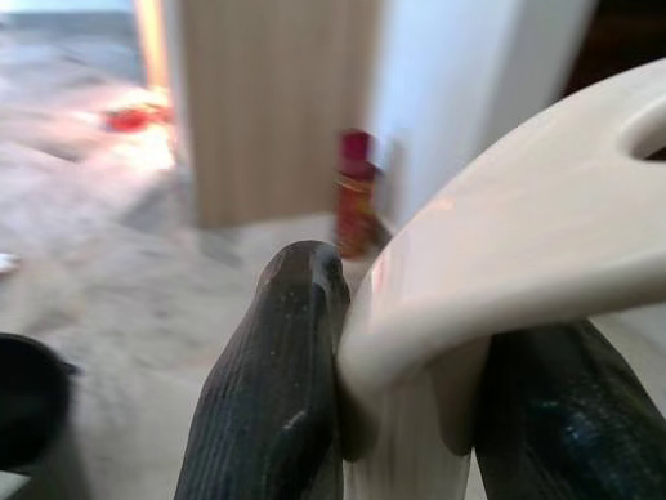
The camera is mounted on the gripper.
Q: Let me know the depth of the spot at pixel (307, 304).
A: Looks like 0.069 m.
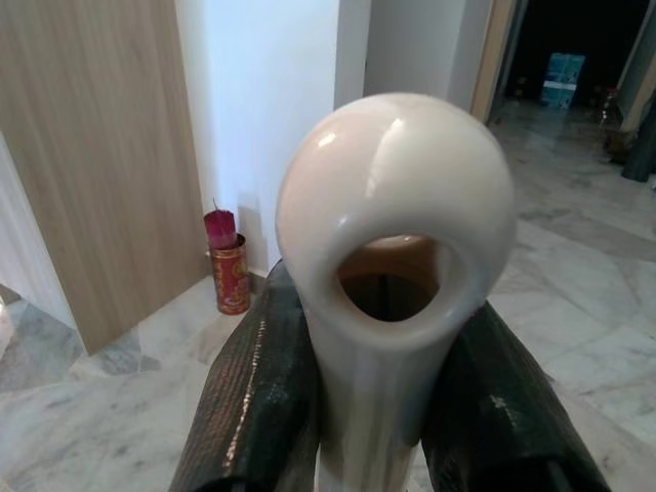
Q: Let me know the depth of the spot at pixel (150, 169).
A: Looks like 1.070 m.
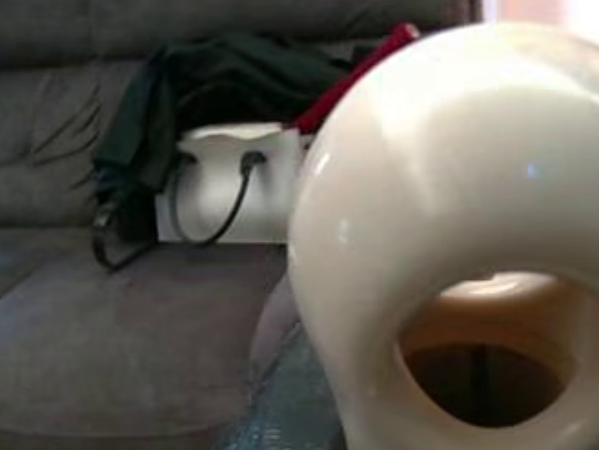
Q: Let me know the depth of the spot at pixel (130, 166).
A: Looks like 1.213 m.
